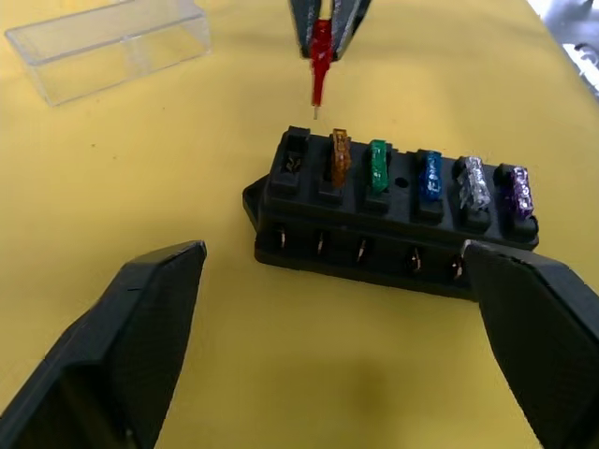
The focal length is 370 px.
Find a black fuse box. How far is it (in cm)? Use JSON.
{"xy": [394, 238], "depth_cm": 12.5}
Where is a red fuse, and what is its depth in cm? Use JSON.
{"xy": [321, 55], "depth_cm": 10.1}
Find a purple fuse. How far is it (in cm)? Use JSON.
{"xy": [520, 196], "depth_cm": 12.2}
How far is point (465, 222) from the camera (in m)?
0.12
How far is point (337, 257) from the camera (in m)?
0.14
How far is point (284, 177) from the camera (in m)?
0.12
